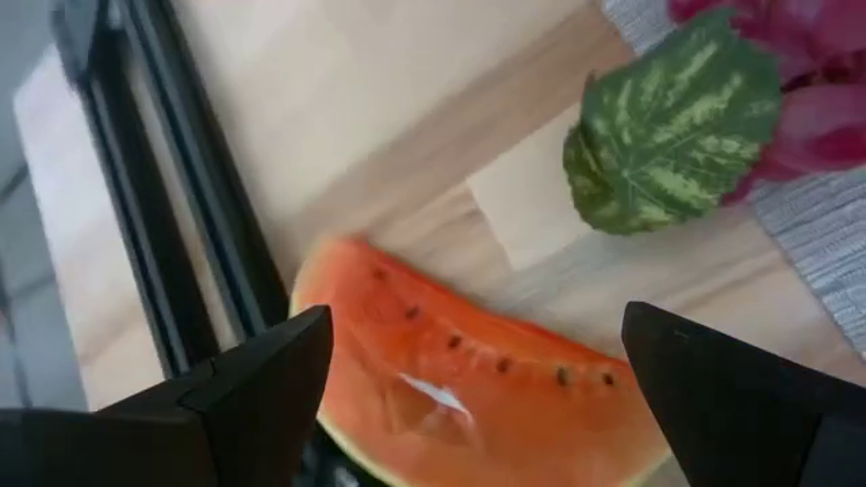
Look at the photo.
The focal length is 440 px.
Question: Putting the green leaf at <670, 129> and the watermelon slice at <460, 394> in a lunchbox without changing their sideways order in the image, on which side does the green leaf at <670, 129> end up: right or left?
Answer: right

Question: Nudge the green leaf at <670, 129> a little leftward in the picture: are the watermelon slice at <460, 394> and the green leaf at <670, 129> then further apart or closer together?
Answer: closer together

